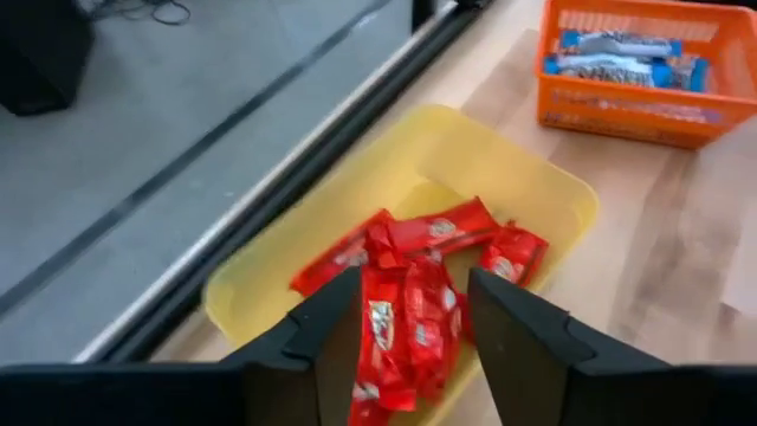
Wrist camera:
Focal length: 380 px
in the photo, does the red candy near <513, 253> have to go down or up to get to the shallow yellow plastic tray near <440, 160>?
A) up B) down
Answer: A)
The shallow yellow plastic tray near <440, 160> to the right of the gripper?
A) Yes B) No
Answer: A)
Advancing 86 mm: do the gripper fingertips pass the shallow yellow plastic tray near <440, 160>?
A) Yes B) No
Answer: B)
